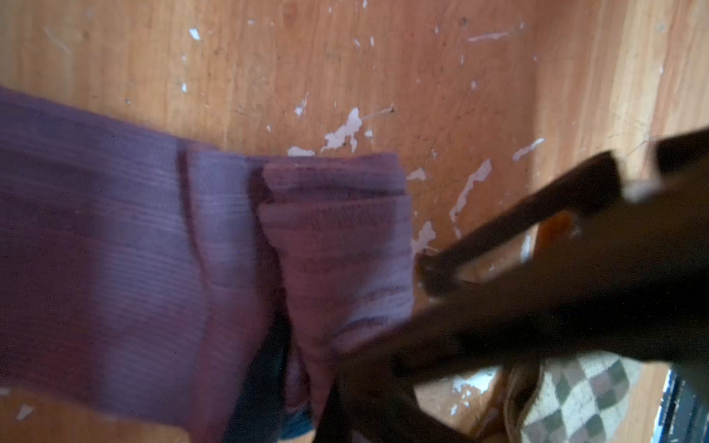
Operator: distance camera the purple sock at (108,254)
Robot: The depth is 0.092 m.
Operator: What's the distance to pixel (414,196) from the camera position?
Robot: Close to 0.114 m.
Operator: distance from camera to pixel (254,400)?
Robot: Estimated at 0.099 m.
